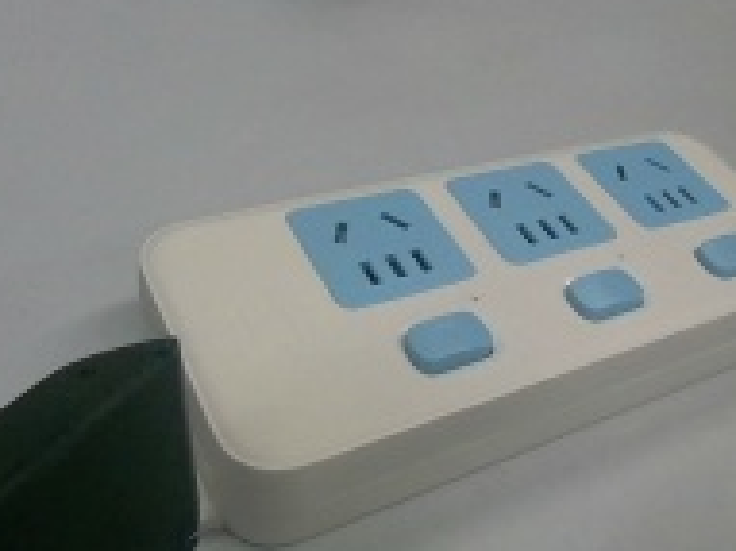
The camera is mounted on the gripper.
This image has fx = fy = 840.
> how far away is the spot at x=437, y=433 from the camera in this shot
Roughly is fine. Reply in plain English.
The spot at x=437, y=433 sits about 167 millimeters away.
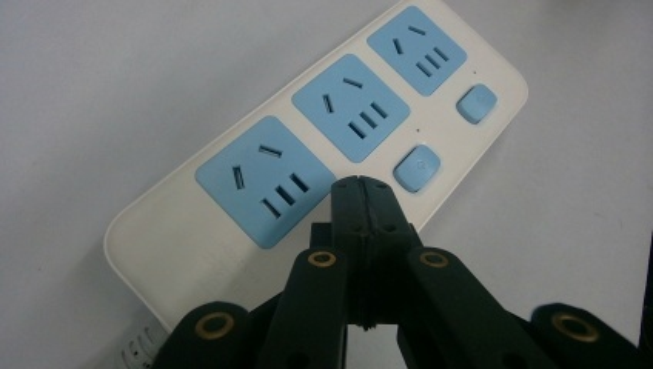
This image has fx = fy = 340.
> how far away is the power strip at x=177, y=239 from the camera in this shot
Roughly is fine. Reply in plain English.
The power strip at x=177, y=239 sits about 101 millimeters away.
